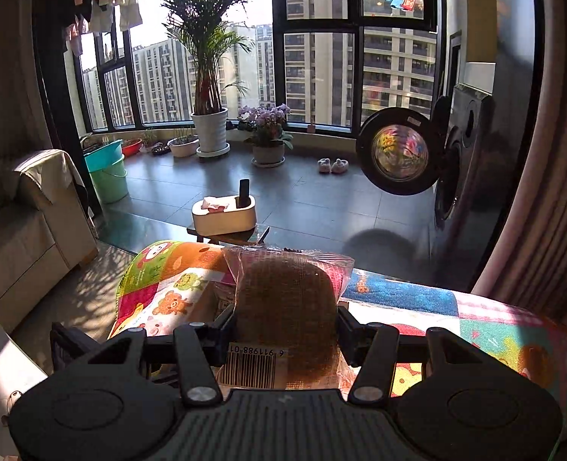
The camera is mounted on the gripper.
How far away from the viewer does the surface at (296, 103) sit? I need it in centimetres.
Maybe 237.6 cm.

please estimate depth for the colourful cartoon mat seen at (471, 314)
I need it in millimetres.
It's about 378 mm away.

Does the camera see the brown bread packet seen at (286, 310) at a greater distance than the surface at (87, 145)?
No

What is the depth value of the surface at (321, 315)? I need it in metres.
Roughly 0.119 m.

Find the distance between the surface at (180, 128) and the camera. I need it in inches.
About 109.6 in.

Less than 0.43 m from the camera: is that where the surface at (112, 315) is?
No

